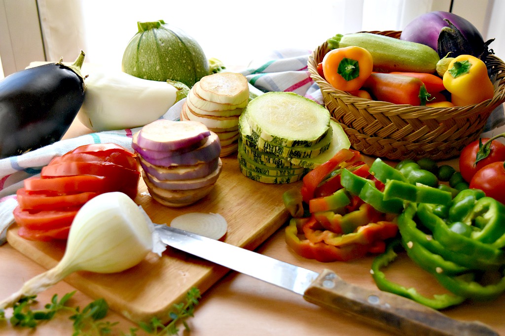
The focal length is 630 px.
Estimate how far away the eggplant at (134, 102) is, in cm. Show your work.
Opposite edges: (85, 84), (178, 100)
Real size ≈ 11.7 cm
Size in pixels = √((178 - 85)² + (100 - 84)²) = 94 px
Depth = focal length × real size / size in pixels = 630 × 11.7 / 94 = 78.4 cm
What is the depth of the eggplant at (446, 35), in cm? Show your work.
Opposite edges: (412, 20), (486, 56)
Real size ≈ 10.6 cm
Size in pixels = √((486 - 412)² + (56 - 20)²) = 82 px
Depth = focal length × real size / size in pixels = 630 × 10.6 / 82 = 81.4 cm
